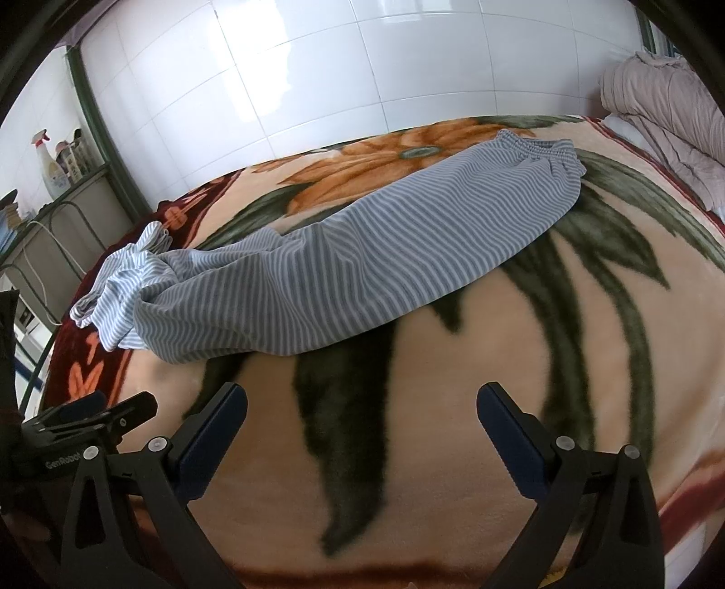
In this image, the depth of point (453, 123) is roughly 48.5 cm.
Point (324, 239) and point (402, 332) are 8.4 cm apart.
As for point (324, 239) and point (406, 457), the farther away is point (324, 239).
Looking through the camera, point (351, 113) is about 61.4 cm away.
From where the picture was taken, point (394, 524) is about 11.9 cm away.
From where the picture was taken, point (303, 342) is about 19.5 cm away.
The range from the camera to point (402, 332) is 19.1 cm.
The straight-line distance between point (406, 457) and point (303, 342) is 10.5 cm.
